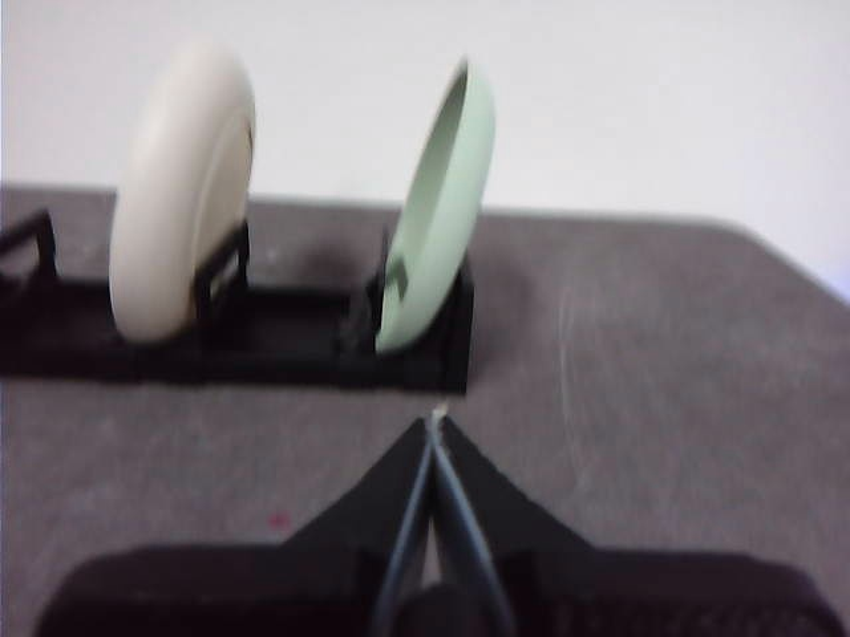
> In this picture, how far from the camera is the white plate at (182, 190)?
316 mm
